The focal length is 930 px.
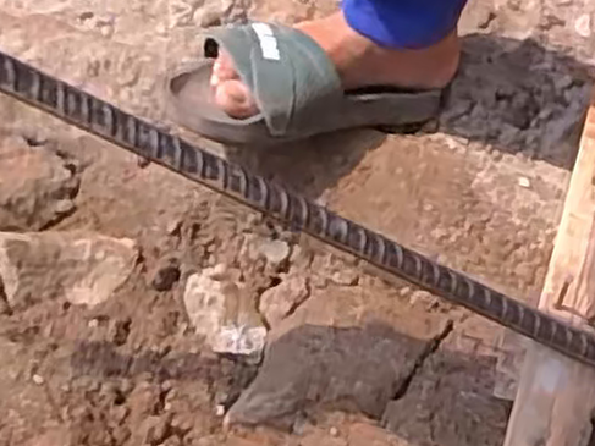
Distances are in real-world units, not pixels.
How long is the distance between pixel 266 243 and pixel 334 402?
163 mm

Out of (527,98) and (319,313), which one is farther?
(527,98)

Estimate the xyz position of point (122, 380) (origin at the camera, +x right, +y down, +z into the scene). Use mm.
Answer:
(-133, 121, 722)

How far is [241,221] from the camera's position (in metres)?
0.779

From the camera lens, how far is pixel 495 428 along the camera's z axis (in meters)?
0.630

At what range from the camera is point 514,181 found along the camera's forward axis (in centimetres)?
74.1

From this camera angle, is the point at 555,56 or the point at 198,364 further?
the point at 555,56

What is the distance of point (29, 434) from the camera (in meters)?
0.690

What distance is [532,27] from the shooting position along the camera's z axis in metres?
0.870

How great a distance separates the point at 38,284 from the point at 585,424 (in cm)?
44.8

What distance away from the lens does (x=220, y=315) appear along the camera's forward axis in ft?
2.368

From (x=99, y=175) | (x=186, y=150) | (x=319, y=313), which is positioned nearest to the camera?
(x=186, y=150)

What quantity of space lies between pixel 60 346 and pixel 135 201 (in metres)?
0.138

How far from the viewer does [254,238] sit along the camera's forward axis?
2.538 feet

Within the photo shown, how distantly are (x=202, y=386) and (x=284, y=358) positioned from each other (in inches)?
2.66

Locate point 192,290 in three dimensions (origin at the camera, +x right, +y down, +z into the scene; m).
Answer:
(-0.083, 0.054, 0.749)

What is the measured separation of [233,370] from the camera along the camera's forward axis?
71.3cm

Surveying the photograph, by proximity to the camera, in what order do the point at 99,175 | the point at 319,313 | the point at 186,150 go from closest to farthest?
the point at 186,150 < the point at 319,313 < the point at 99,175

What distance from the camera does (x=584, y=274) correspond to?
60.9 centimetres

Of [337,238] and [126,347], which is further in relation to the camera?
[126,347]

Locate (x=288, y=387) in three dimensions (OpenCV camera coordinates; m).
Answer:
(-0.006, 0.120, 0.671)

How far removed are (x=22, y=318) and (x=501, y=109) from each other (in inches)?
17.64

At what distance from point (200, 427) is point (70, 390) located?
105 mm
